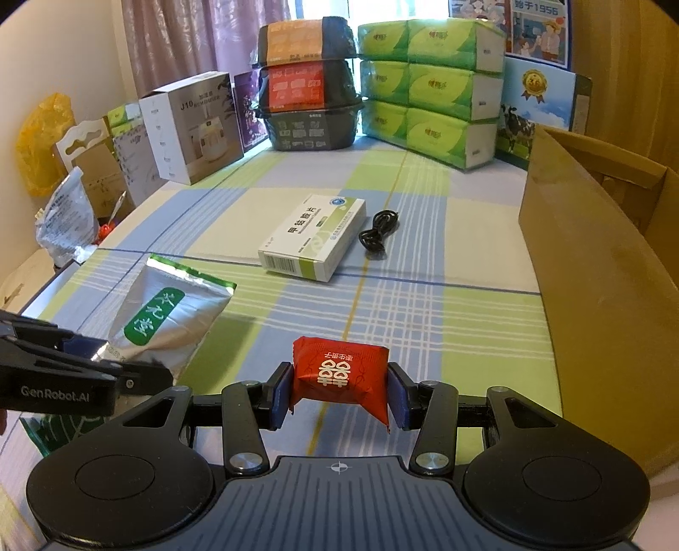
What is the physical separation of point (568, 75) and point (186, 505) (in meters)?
0.590

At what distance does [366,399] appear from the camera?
0.122 metres

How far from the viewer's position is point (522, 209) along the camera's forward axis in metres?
0.331

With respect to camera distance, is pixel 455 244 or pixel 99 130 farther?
pixel 99 130

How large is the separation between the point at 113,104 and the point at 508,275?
2.198 metres

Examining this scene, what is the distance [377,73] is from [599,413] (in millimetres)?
607

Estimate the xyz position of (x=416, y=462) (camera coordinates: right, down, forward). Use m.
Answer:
(0.016, 0.034, 0.057)

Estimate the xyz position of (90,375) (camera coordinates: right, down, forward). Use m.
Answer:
(-0.102, 0.034, 0.099)

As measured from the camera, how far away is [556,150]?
8.24 inches

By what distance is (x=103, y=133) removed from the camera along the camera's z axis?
1.080 meters

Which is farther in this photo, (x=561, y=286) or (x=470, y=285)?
(x=470, y=285)

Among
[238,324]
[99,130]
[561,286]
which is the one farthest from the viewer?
[99,130]

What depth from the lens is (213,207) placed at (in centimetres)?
43.2

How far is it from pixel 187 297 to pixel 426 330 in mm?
184

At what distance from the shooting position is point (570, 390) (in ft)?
0.559

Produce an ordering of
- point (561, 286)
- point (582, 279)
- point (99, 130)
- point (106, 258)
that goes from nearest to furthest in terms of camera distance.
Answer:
point (582, 279) < point (561, 286) < point (106, 258) < point (99, 130)

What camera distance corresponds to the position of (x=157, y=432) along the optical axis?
0.197ft

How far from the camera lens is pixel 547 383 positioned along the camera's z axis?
196 mm

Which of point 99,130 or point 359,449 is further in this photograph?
point 99,130

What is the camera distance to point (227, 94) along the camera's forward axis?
476 mm

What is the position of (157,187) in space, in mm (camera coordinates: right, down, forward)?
(-754, -448, 1132)

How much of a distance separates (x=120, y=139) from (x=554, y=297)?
128.4 centimetres

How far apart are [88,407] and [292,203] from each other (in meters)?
0.365
